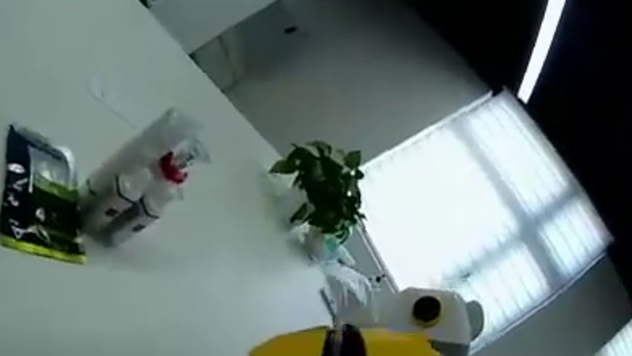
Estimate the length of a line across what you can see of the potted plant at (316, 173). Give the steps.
Real size: about 36.8 cm
Edge pixels: (316, 141), (316, 232)
Size in pixels = 232 - 141 = 91 px
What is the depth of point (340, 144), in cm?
288.5
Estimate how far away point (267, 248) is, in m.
0.931
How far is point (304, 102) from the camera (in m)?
3.067
